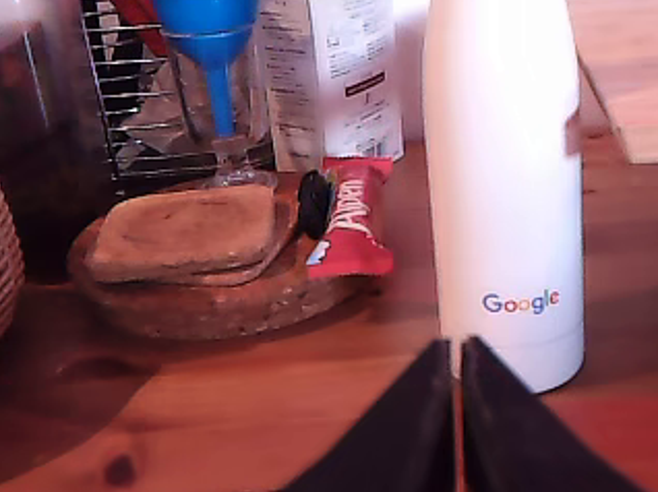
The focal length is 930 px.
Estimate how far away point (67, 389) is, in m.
0.481
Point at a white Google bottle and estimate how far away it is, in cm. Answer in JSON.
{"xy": [507, 91], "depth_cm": 36.6}
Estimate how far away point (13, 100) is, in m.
0.581
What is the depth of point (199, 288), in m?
0.510
